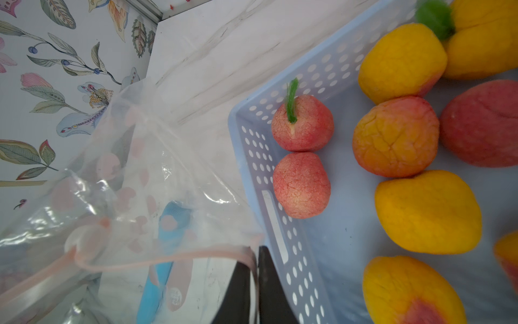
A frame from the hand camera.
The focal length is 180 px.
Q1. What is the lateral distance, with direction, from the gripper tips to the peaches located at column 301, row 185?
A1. Roughly 1.8 inches to the right.

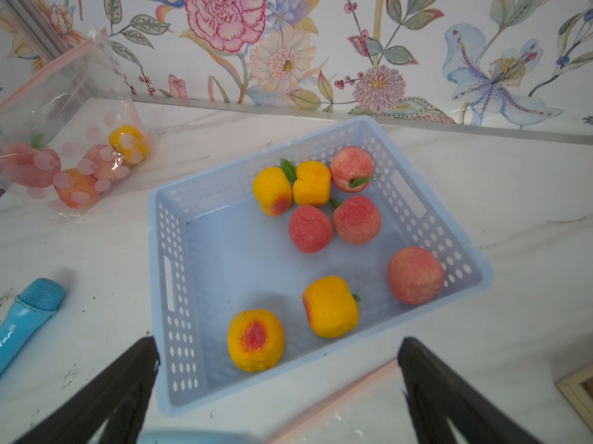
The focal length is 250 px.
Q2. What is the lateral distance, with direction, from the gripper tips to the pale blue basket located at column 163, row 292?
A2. Roughly 5.1 inches to the left.

